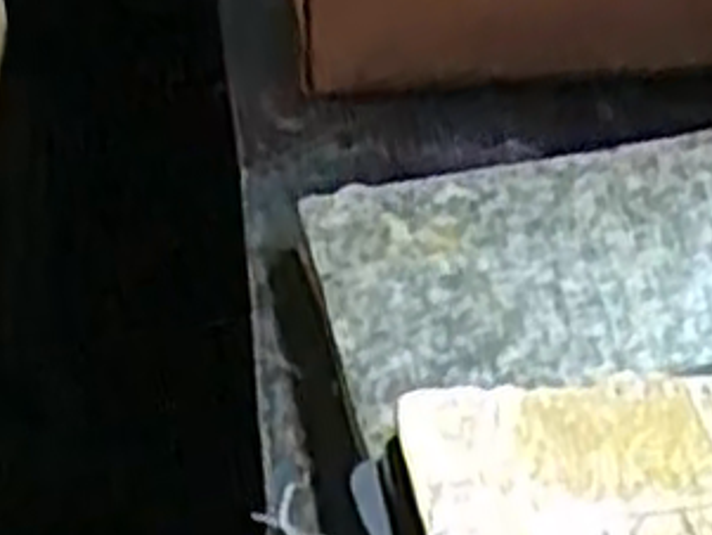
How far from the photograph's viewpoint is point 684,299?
43.0cm

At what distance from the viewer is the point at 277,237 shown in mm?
479

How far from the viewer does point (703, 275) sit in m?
0.436

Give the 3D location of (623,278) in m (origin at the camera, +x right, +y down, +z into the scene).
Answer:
(0.074, 0.003, 0.436)

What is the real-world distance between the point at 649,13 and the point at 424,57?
7.4 centimetres

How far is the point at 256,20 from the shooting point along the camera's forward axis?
53.3 cm

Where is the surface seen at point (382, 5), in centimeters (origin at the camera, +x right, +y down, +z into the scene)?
(0.8, -8.4, 49.8)

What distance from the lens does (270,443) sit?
0.422 meters

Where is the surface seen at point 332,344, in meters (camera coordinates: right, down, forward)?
(-0.006, 0.021, 0.425)

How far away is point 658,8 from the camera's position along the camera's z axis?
0.494m

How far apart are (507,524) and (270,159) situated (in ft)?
0.608

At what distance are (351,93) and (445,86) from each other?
0.032 m

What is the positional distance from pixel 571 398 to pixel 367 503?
0.193ft

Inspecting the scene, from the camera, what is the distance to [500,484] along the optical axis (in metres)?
0.363

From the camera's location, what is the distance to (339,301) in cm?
43.3

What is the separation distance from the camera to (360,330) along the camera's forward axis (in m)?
0.427
